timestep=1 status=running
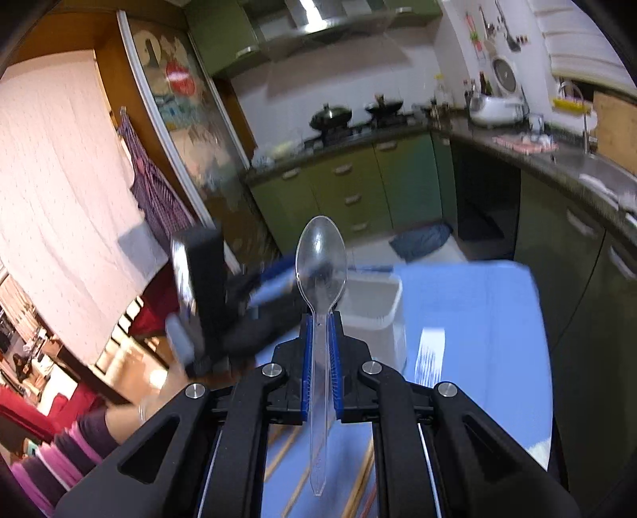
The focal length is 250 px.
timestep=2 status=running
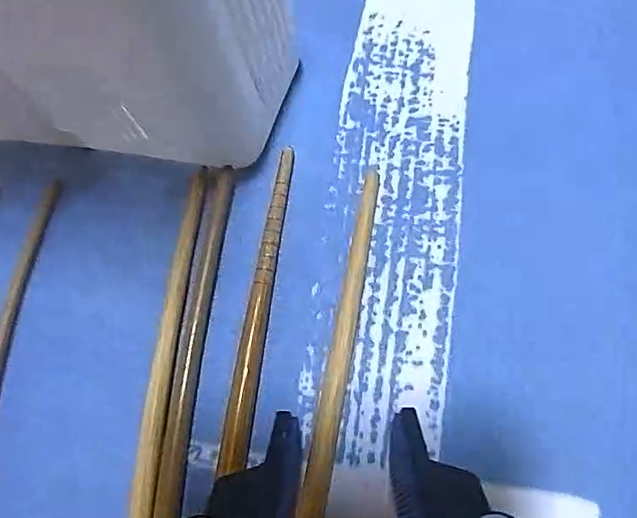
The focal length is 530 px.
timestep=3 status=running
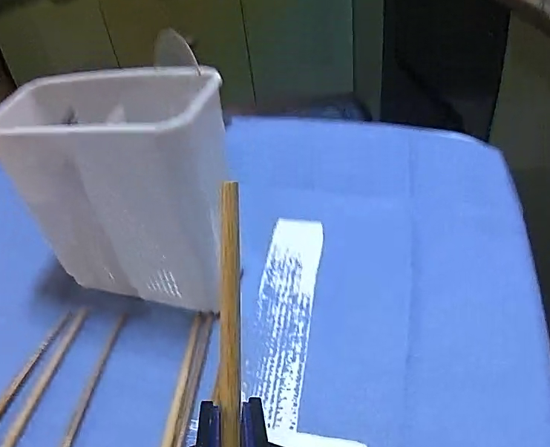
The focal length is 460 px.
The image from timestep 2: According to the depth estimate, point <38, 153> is 0.18 m from the camera.
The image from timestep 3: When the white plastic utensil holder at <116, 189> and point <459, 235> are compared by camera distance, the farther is point <459, 235>.
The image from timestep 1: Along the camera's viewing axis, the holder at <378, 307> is 0.27 m out.
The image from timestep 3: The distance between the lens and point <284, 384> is 0.28 m.
